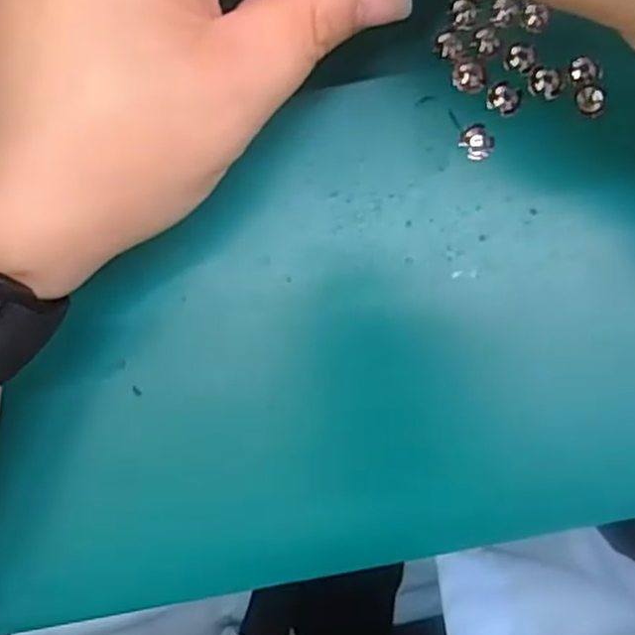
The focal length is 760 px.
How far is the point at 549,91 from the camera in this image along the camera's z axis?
0.749 feet

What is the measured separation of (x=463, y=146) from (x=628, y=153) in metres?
0.049

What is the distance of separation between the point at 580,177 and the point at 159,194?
131 millimetres

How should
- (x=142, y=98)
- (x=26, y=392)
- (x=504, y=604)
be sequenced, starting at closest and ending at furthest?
(x=142, y=98), (x=26, y=392), (x=504, y=604)

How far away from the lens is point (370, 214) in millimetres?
229

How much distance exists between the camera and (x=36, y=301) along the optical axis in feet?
0.569

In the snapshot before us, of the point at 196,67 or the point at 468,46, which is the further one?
the point at 468,46

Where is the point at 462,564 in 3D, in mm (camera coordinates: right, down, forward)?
(52, 89, 276)

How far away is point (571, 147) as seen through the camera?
22.8 centimetres

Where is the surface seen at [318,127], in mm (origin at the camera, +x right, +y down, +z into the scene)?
(0, -57, 227)

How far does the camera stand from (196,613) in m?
0.431

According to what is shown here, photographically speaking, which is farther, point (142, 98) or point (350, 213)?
point (350, 213)

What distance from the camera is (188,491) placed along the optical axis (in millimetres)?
241

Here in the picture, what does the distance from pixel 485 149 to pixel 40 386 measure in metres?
0.148

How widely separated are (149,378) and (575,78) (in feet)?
0.515

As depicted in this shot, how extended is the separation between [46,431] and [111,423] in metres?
0.018

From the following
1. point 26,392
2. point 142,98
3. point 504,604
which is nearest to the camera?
point 142,98

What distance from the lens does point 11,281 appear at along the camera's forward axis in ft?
0.546

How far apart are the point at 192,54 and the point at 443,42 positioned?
0.332ft

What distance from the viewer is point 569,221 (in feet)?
0.750

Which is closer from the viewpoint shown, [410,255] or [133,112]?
[133,112]

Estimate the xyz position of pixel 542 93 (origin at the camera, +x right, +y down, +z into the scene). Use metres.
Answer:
(0.068, -0.068, 0.229)

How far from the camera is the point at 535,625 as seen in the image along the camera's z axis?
9.85 inches
